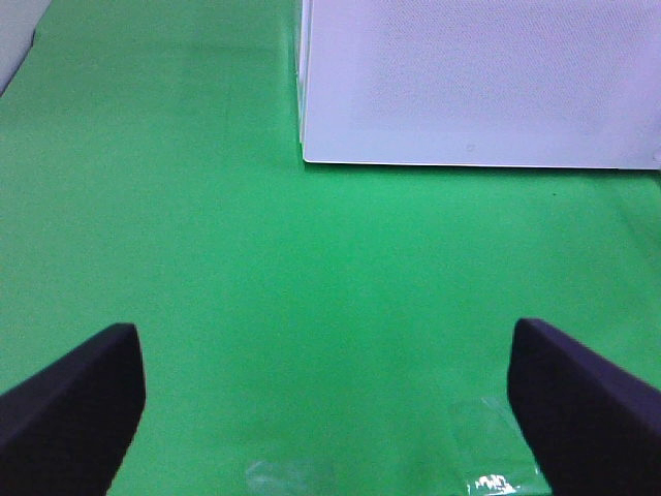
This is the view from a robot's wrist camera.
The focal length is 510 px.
depth of the spot at (426, 292):
42.8 cm
the spot at (71, 424) z-depth:
9.0 cm
farther object (the spot at (431, 467) | the spot at (56, 41)):
The spot at (56, 41)
